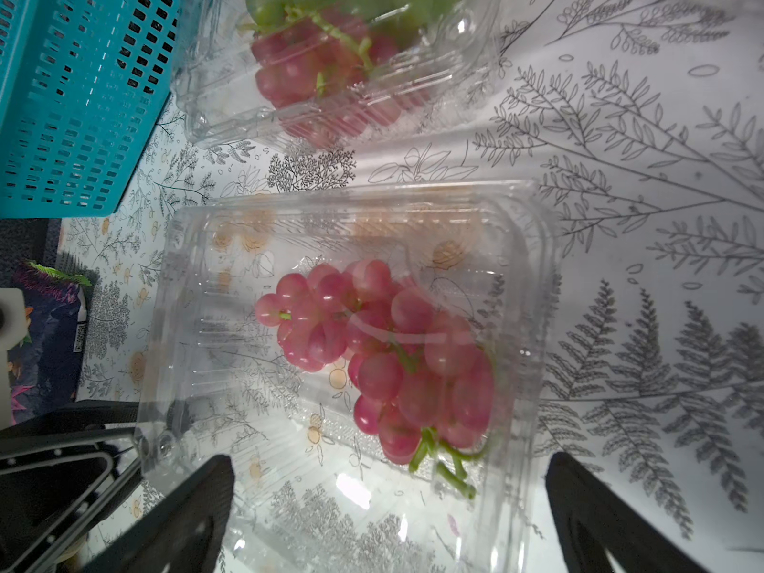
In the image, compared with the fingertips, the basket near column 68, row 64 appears higher.
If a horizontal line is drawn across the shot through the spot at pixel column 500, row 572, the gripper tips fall above it.
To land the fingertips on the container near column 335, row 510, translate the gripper 29 millimetres to the left, 97 millimetres down and 48 millimetres forward.
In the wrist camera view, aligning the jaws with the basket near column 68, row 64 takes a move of 262 millimetres to the left and 124 millimetres up.
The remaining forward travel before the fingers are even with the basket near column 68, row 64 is 246 millimetres.
